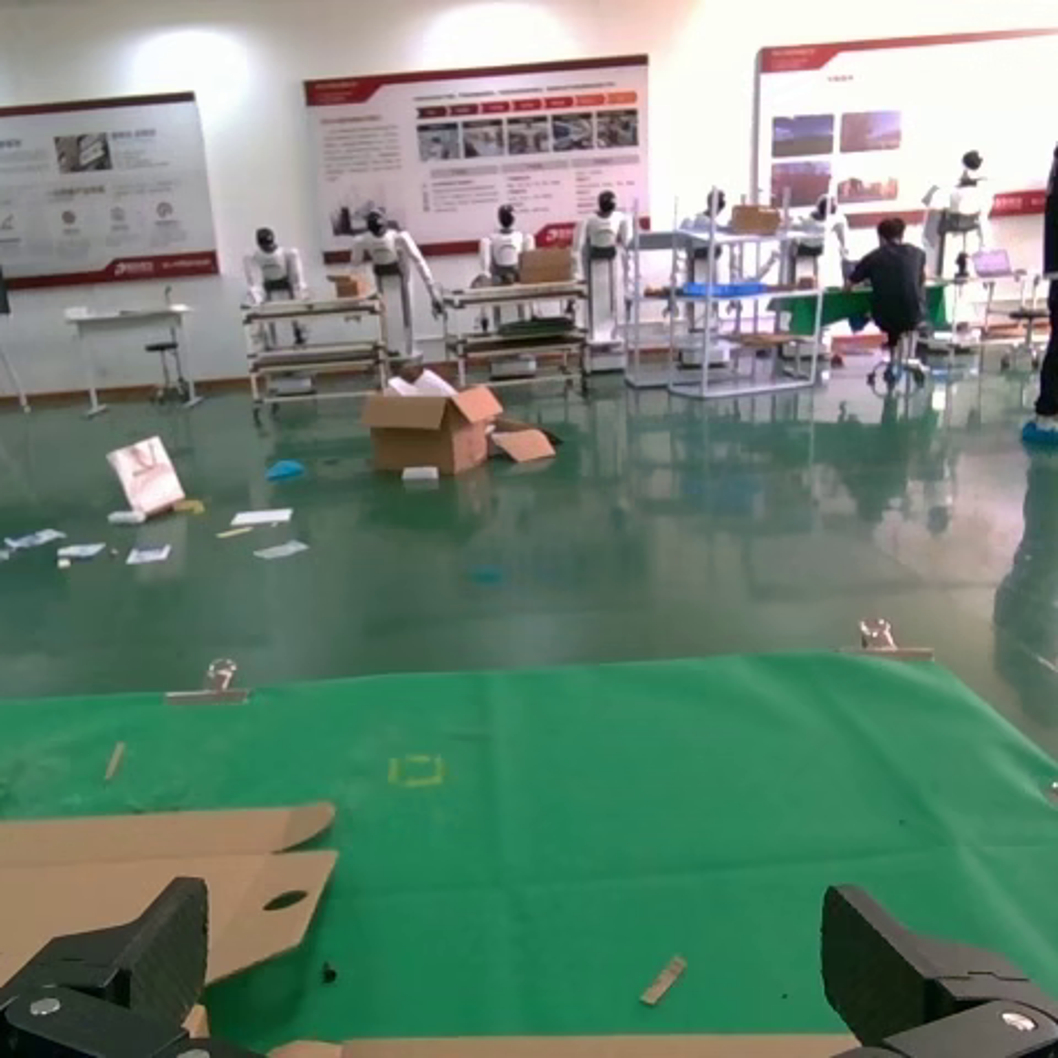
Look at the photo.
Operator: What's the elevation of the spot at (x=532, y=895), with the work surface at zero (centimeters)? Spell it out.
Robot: Zero centimetres.
